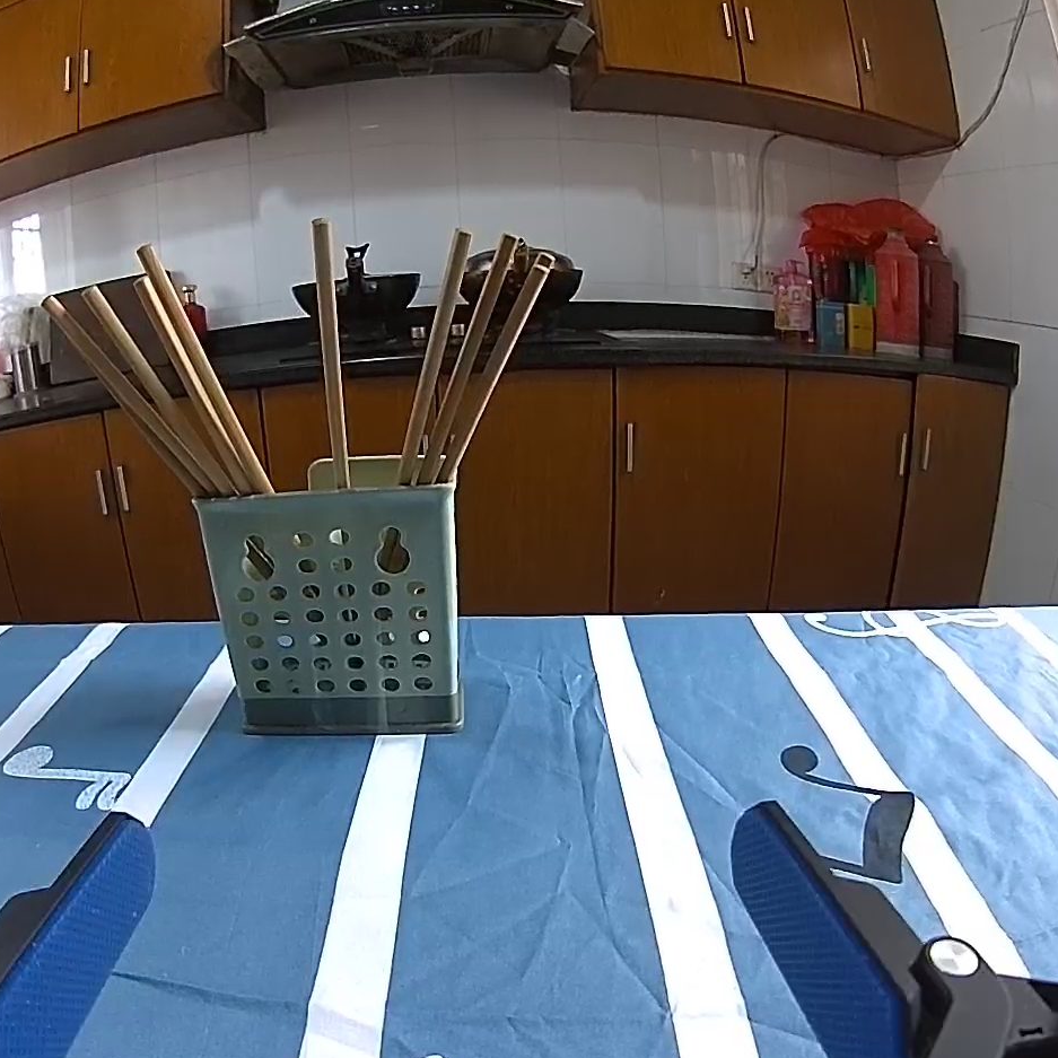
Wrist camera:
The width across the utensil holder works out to 13 cm.
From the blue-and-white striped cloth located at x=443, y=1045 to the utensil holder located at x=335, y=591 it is 23 cm.
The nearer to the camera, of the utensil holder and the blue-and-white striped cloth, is the blue-and-white striped cloth.
